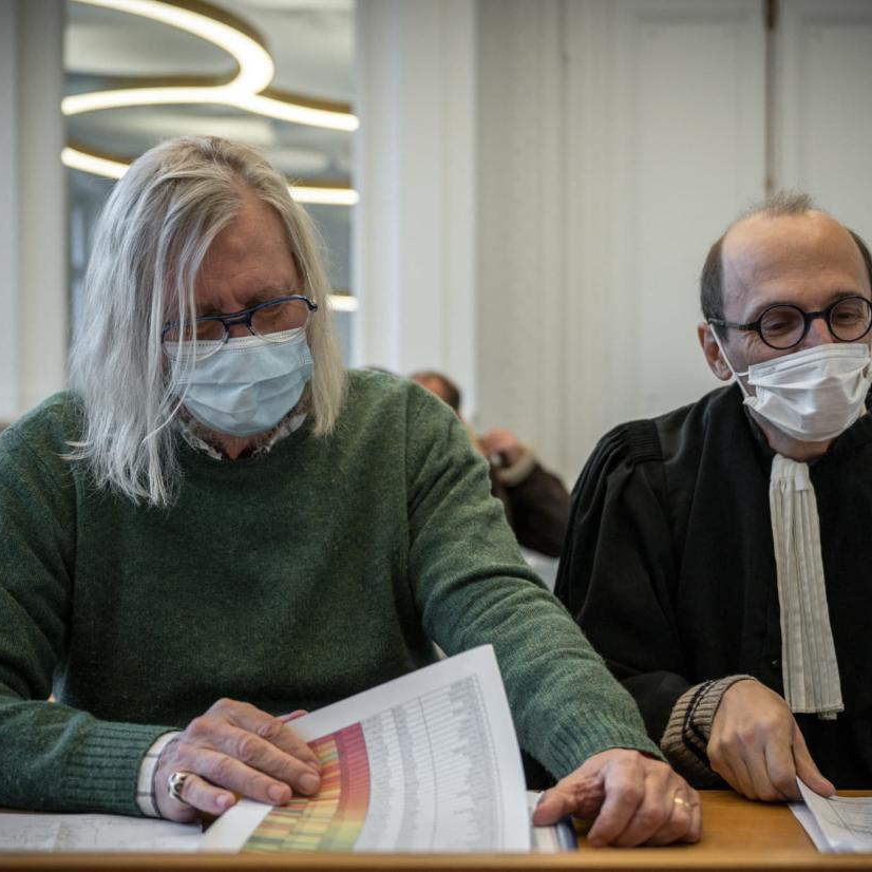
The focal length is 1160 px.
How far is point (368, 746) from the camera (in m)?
1.136
